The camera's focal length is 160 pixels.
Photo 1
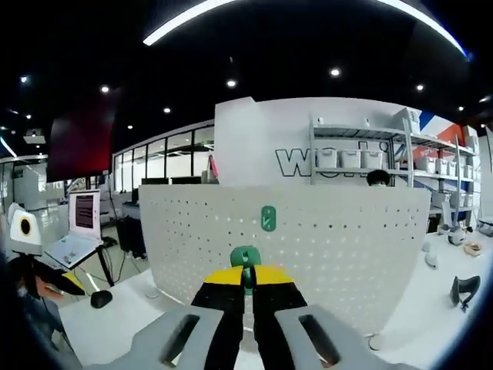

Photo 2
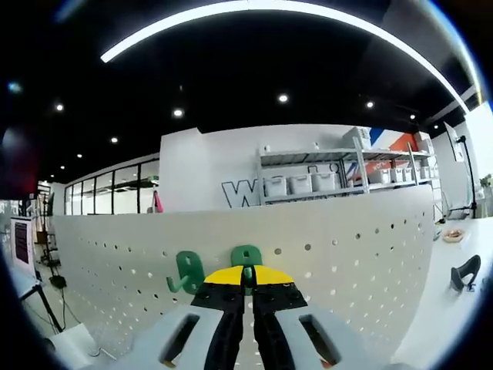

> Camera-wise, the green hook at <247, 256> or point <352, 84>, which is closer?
The green hook at <247, 256>.
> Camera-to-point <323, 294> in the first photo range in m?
0.24 m.
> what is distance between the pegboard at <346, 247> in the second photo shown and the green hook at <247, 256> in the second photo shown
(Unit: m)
0.09 m.
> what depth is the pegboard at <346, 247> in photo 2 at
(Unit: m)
0.12 m.
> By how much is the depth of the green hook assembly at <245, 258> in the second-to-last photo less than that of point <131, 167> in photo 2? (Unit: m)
3.13 m.
